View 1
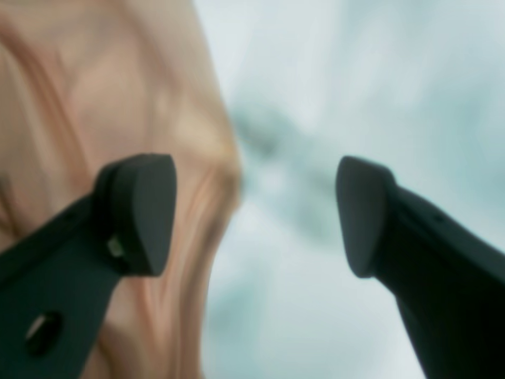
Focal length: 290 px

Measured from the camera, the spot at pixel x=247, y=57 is 20.0 centimeters away.
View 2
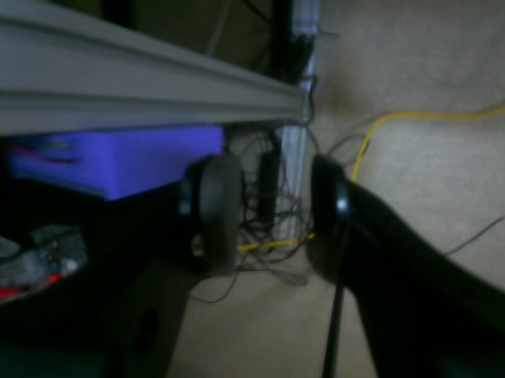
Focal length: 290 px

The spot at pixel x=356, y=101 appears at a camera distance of 63.5 centimeters.
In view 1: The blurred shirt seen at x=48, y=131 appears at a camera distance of 22.3 centimeters.
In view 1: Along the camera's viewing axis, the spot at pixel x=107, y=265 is 8.0 centimeters out.
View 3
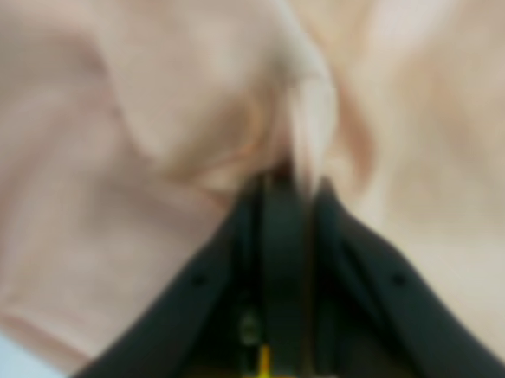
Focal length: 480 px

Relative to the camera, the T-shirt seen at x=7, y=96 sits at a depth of 15.5 centimeters.
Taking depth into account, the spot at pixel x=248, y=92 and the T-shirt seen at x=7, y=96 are 7.6 centimeters apart.
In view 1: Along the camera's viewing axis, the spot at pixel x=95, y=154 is 22.1 centimeters out.
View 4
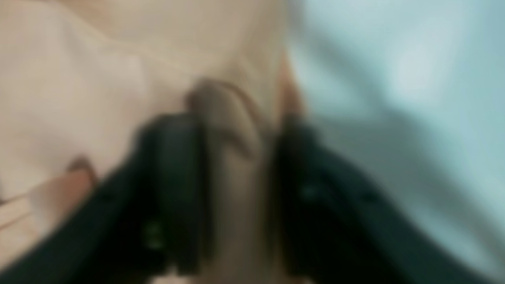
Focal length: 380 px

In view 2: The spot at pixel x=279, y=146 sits 68.2 centimeters from the camera.
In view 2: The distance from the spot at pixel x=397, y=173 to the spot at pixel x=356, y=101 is 19.3 centimeters.
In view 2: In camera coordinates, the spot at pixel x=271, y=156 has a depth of 68.3 centimeters.
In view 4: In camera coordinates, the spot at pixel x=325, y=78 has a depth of 12.1 centimeters.
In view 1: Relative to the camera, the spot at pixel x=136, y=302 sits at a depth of 19.7 centimeters.
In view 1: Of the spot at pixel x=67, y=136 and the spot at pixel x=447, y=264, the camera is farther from the spot at pixel x=67, y=136.
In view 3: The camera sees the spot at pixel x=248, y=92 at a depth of 13.6 centimeters.
